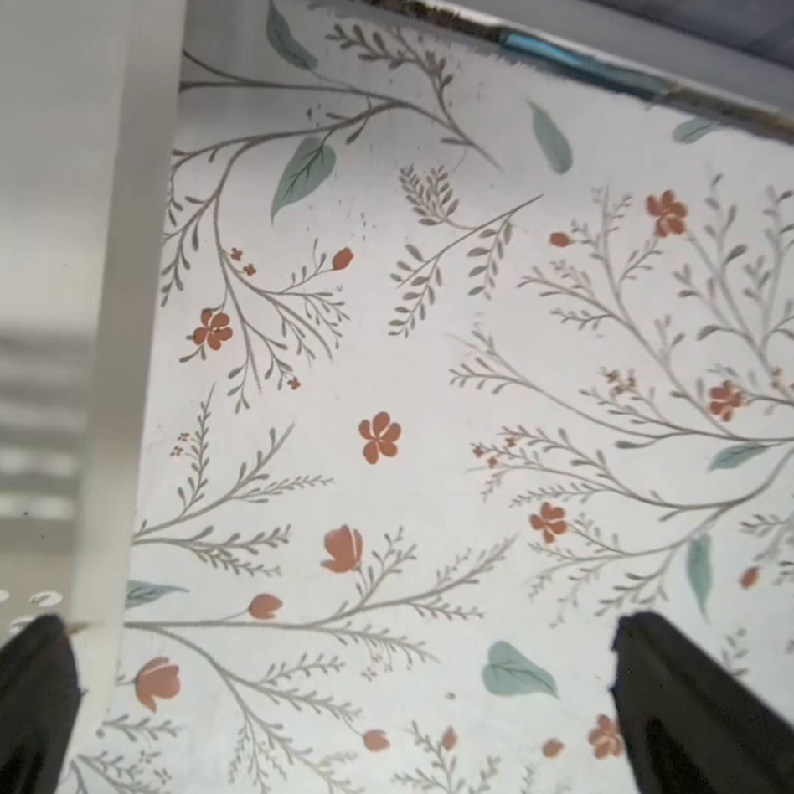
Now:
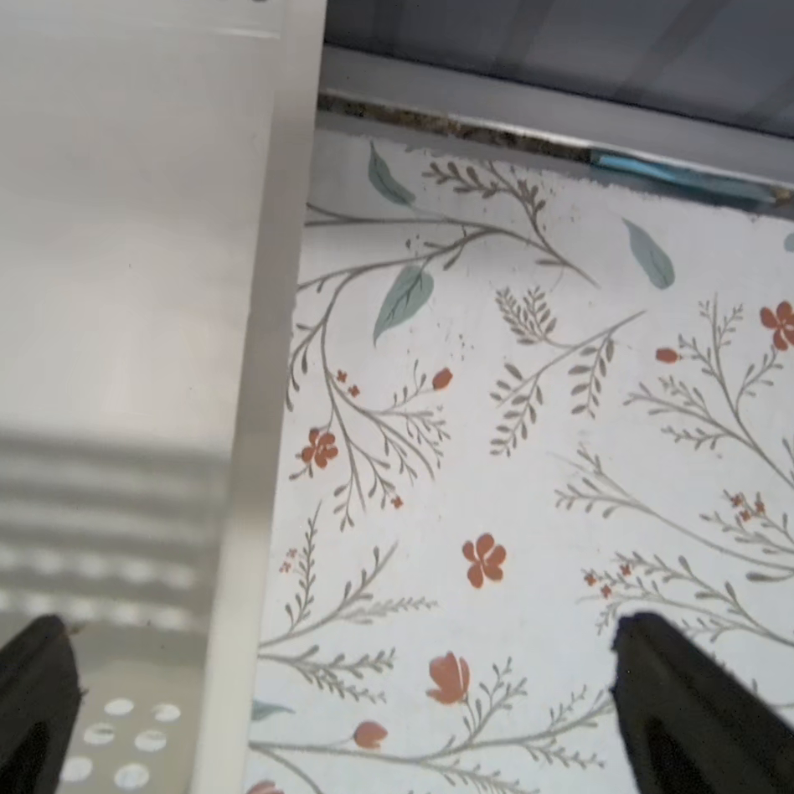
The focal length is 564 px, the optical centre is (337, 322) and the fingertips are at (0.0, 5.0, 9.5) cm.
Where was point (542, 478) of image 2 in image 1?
[438, 358]
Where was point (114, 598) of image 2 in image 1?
out of view
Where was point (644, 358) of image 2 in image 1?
[539, 242]
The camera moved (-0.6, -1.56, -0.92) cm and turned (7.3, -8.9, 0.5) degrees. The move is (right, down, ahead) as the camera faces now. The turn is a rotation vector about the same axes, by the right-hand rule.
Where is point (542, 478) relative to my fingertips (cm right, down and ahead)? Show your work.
Match in image 1: (438, 358)
Lens distortion: small, but non-square pixels can throw off triangulation
Estimated depth ≈ 20.9 cm
Right of the camera ≈ 7.6 cm
Down from the camera ≈ 5.4 cm
From the fingertips = (right, down, depth) - fingertips = (7.6, 5.4, 20.9) - (0.0, 5.0, 9.5) = (7.6, 0.4, 11.4) cm
Would closing now pinch that exact spot? no
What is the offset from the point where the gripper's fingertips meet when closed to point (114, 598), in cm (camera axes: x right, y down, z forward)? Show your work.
Match in image 1: out of view, so can't triangulate
Estimated depth ≈ 19.8 cm
Right of the camera ≈ -7.8 cm
Down from the camera ≈ 9.1 cm
From the fingertips = (right, down, depth) - fingertips = (-7.8, 9.1, 19.8) - (0.0, 5.0, 9.5) = (-7.8, 4.1, 10.3) cm
Would closing now pinch that exact spot? no
